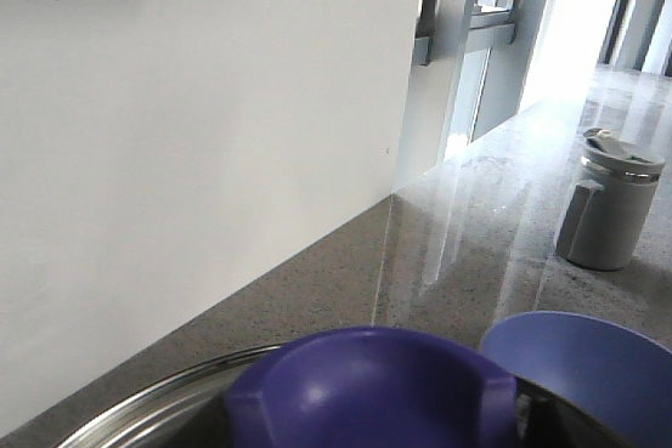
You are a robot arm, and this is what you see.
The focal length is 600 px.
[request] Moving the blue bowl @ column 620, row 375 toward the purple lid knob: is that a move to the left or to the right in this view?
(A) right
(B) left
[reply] B
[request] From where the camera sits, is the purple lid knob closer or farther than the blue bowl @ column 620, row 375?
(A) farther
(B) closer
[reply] B
